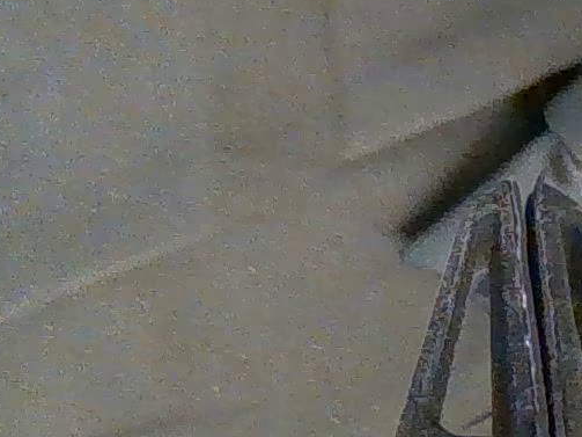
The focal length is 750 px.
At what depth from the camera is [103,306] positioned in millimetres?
205

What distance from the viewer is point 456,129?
20.2cm

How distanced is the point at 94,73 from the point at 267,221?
0.180 feet

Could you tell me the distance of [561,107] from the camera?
195 mm

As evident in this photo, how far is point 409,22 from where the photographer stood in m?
0.185

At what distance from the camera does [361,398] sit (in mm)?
253

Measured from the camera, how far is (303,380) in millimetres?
239

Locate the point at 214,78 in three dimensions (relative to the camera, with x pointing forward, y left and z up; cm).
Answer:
(18.5, 1.7, 3.3)

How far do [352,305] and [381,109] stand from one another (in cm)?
6.5

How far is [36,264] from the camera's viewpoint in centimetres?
19.3

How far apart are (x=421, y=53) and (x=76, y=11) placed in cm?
7.8

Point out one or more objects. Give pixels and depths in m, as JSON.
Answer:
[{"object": "garment", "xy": [61, 97], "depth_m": 0.182}]

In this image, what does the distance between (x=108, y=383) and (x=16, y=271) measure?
0.045 m

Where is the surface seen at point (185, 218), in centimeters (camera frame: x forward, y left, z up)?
(19.6, 2.5, 0.0)

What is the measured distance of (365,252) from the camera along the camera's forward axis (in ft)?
0.712
